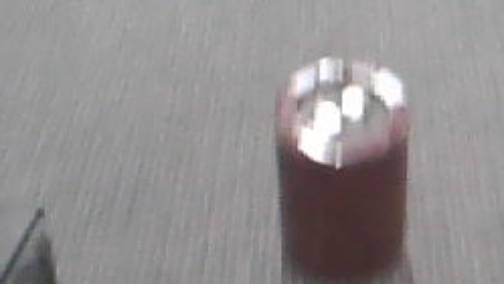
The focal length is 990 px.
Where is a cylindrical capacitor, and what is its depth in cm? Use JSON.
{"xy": [343, 169], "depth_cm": 21.1}
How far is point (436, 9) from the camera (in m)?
0.324
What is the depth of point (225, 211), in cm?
24.7
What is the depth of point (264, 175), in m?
0.258
